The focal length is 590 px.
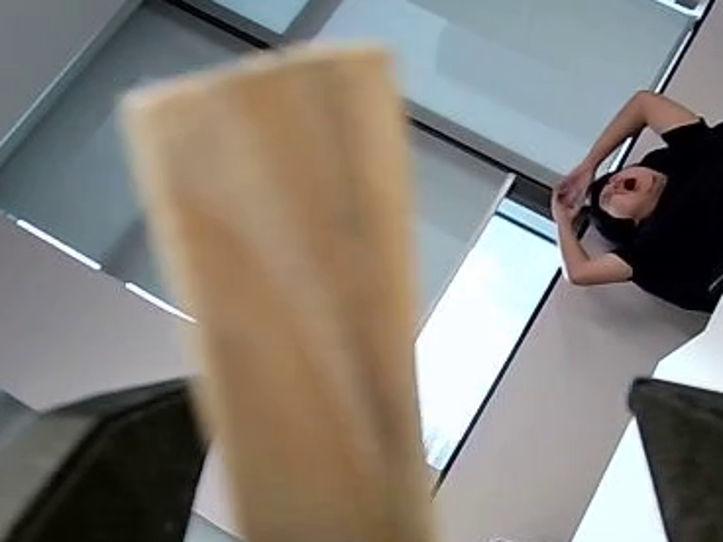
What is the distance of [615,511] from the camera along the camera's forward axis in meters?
0.612

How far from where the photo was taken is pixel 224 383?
0.239 feet

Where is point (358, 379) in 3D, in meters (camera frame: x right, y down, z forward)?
(0.000, 0.013, 0.072)

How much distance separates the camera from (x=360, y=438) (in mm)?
73

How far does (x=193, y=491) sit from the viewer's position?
83 mm

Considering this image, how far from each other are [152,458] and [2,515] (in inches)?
0.75

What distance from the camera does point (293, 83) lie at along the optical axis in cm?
7.4

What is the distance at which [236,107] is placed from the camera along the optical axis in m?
0.074

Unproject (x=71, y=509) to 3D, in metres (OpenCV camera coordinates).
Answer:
(-0.030, 0.025, 0.061)

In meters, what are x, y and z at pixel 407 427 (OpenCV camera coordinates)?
(0.006, 0.020, 0.074)

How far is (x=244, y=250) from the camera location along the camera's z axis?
75mm

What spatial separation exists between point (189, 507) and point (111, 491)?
0.057ft

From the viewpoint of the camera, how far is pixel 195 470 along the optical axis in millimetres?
84

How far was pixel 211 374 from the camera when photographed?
7.3cm
